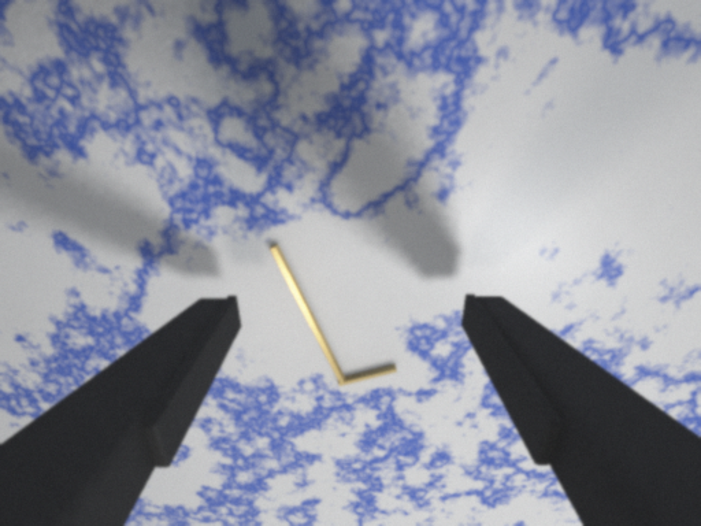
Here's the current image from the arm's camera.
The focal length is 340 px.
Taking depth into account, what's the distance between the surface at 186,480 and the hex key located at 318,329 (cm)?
Approximately 11.2 cm.
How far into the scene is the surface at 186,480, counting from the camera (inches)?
Maybe 6.2 in.
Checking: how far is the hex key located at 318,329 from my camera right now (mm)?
About 112 mm from the camera.
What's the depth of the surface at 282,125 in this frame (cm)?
Depth: 8.5 cm.
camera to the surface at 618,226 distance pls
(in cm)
The depth is 9.6 cm.
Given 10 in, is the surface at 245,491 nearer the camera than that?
yes
